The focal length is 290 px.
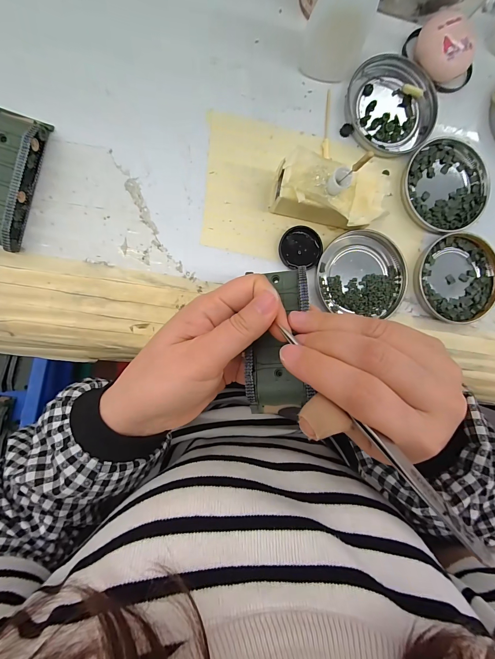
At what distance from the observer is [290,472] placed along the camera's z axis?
0.214m

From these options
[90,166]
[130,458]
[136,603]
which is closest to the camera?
[136,603]

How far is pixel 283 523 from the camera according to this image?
0.172m

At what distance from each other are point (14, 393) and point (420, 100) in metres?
0.550

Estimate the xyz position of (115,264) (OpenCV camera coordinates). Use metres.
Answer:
(-0.104, -0.051, 0.226)

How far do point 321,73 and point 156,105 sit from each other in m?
0.138

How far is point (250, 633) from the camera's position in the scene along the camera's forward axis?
0.439 feet

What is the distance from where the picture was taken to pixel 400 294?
0.819 feet

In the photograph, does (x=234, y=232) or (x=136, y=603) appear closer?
(x=136, y=603)

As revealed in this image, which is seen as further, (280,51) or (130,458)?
(280,51)

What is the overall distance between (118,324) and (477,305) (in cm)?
30.9

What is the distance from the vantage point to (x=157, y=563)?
0.147 m

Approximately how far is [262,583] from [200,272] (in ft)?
0.670

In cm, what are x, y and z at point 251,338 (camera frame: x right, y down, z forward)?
(0.2, 0.5, 16.7)

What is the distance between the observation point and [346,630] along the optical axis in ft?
0.460

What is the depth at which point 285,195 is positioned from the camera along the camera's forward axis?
21.0cm

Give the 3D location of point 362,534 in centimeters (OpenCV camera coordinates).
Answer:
(7.2, 12.9, 18.1)

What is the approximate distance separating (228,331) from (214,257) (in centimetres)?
9.7

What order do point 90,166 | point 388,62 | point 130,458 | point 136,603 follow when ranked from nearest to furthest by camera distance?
point 136,603
point 130,458
point 90,166
point 388,62

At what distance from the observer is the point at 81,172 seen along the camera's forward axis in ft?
0.723

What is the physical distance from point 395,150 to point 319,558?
31.1 cm

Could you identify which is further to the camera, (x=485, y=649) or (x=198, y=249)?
(x=198, y=249)

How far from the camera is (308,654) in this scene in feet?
0.432
